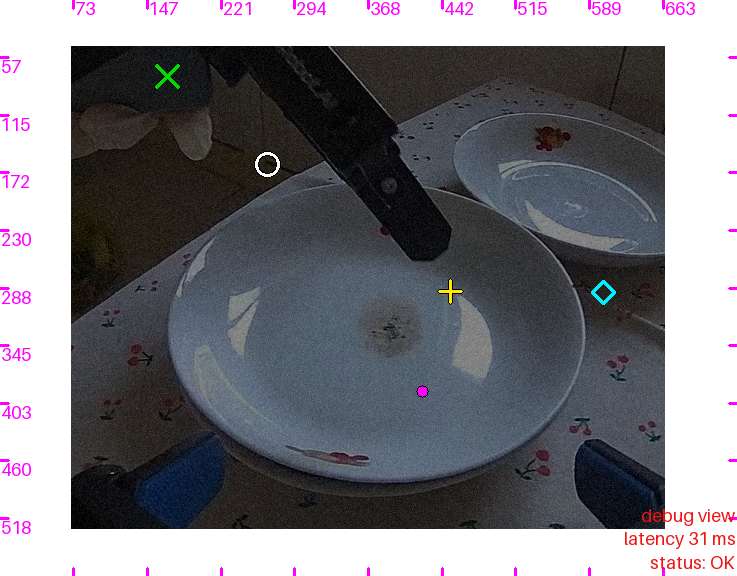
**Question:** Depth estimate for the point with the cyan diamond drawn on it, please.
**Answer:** approx. 298 millimetres

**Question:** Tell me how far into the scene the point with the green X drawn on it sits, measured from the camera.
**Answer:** approx. 180 millimetres

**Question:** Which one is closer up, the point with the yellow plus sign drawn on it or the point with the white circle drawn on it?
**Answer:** the point with the yellow plus sign drawn on it

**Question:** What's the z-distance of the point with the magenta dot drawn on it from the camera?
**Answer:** approx. 232 millimetres

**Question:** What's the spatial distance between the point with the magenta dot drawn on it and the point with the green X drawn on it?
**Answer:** approx. 164 millimetres

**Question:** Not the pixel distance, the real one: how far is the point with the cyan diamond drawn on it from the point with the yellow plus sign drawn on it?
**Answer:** approx. 100 millimetres

